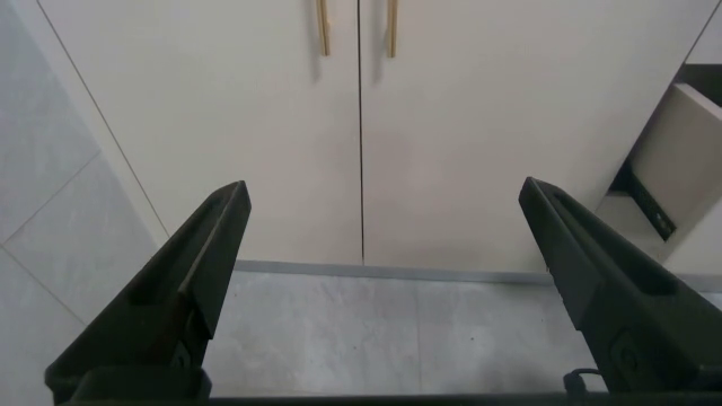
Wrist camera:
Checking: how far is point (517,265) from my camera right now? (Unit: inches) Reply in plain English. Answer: In camera coordinates, point (517,265) has a depth of 28.6 inches.
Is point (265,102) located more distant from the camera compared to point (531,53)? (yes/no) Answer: yes
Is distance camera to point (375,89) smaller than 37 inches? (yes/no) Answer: yes
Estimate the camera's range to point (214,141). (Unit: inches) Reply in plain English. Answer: Along the camera's viewing axis, point (214,141) is 22.5 inches out.
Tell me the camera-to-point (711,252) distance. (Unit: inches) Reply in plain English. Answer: The z-distance from the camera to point (711,252) is 18.6 inches.
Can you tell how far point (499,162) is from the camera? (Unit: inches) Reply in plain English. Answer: Point (499,162) sits 22.2 inches from the camera.
